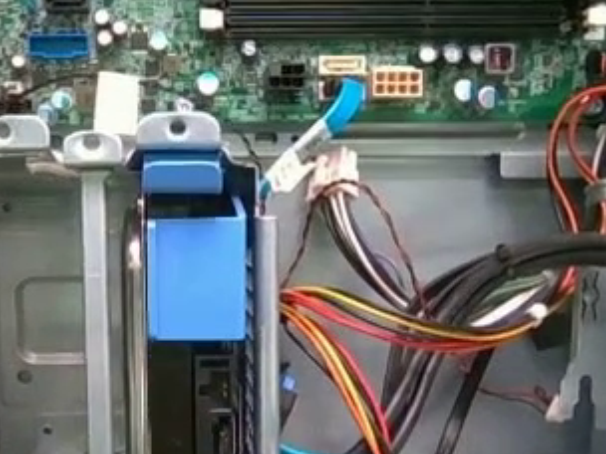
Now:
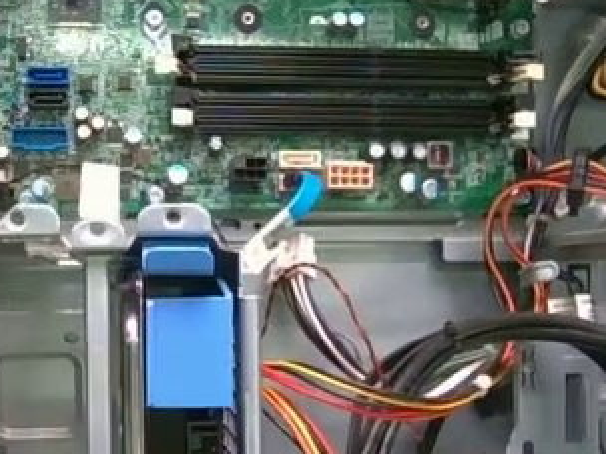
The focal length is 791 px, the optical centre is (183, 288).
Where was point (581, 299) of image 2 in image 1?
out of view
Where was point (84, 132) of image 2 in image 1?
[105, 38]
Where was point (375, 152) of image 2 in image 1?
[427, 56]
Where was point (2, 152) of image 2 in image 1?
[19, 61]
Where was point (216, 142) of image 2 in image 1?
[249, 47]
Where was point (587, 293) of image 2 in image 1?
out of view
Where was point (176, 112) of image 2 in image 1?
[204, 14]
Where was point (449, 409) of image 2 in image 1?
[498, 339]
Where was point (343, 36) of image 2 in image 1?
out of view
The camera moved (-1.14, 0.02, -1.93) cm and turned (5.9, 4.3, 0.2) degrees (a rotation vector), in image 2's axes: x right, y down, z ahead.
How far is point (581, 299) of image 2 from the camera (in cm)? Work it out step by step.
In image 1: out of view, so can't triangulate
Estimated depth ≈ 29.9 cm
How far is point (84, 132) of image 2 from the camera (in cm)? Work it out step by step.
In image 1: (105, 38)
Lens distortion: small
Without the rotation = (105, 38) rotated by (-5.9, -4.3, -0.2) degrees = (47, 123)
Disparity in x = 47 - 84 = -37 px
Pixels from centre = 47 - 183 = -136 px
Depth = (focal length · move right - pixels from centre · move ahead) / disparity = (791 · (-1.14) - (-136) · (-1.93)) / (-37) = (-901.74 - 262.48) / (-37) = -1164.22 / (-37) = 31.5 cm
